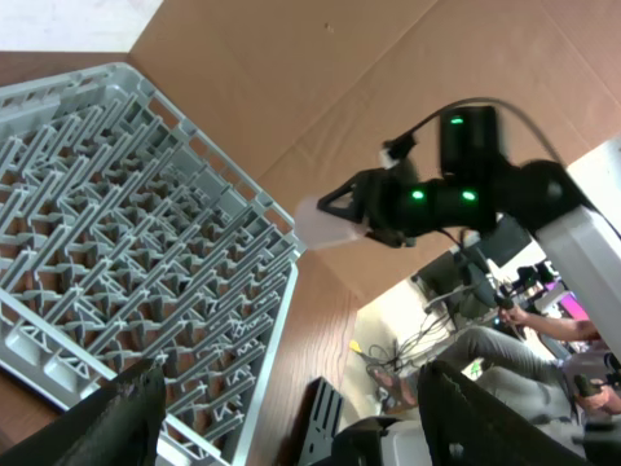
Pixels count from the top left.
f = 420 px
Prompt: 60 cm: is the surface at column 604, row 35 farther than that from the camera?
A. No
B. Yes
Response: B

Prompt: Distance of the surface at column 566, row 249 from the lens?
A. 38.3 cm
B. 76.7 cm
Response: A

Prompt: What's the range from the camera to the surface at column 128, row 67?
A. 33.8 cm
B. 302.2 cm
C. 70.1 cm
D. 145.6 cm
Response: C

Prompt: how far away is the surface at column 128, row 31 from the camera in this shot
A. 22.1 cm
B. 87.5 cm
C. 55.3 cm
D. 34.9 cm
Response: B

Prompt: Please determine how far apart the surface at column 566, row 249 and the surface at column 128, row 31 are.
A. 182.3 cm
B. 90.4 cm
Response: B

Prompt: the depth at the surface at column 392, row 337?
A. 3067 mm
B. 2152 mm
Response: A

